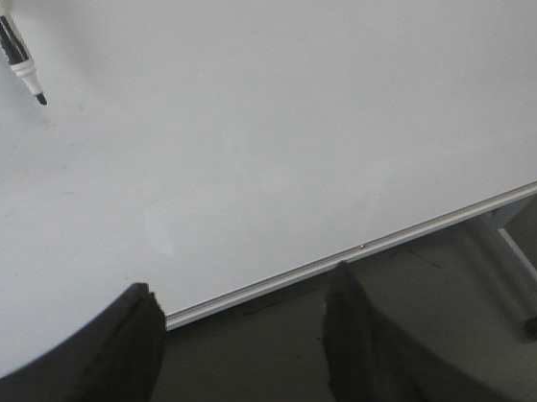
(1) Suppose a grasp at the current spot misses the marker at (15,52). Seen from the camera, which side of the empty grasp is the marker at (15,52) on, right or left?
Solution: Left
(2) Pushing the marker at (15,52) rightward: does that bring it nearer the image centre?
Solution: Yes
